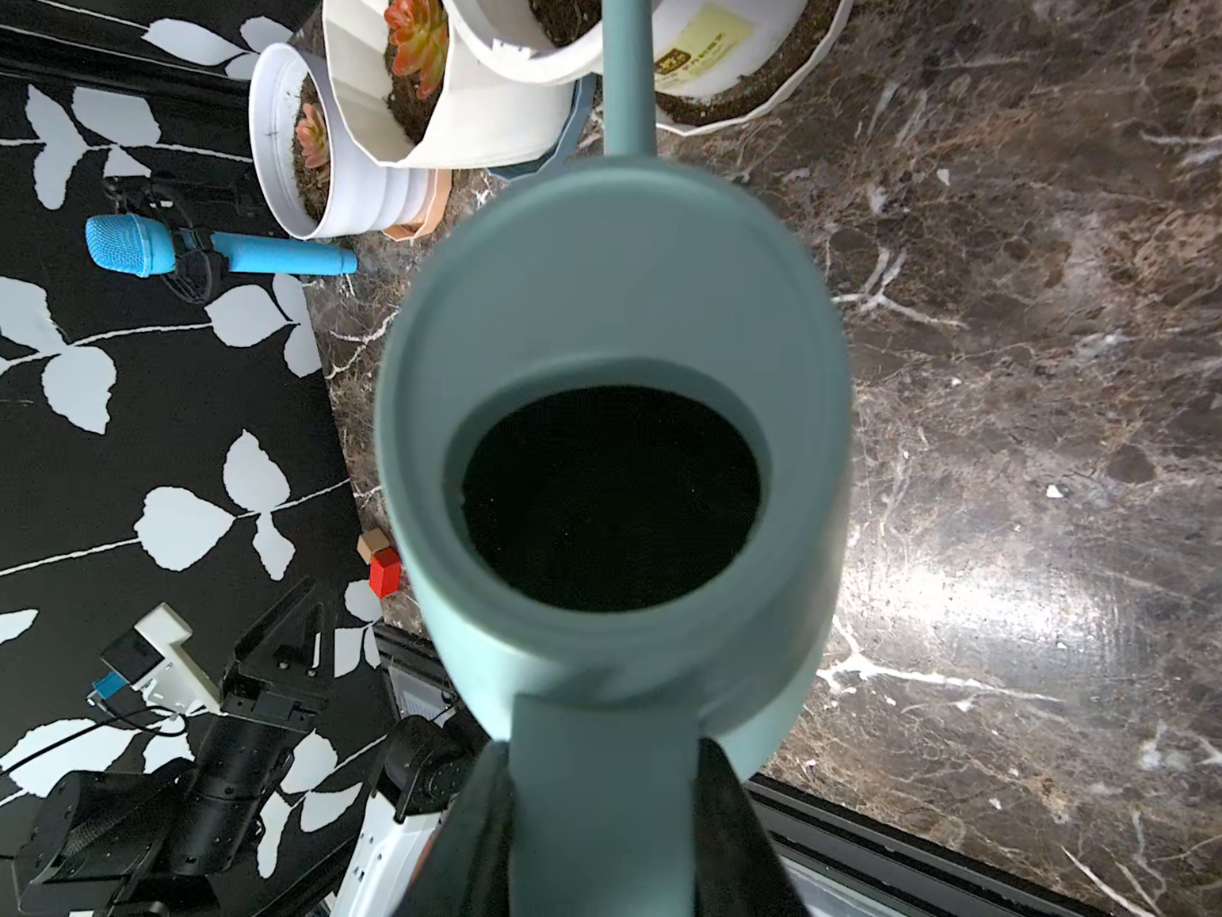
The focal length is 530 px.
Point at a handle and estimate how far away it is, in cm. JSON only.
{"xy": [593, 823], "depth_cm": 7.1}
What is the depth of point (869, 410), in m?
0.313
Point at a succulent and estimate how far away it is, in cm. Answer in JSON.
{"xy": [308, 119], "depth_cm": 43.5}
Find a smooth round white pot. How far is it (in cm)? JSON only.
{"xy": [376, 198], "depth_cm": 44.3}
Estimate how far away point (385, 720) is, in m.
0.874
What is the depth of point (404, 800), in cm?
52.7
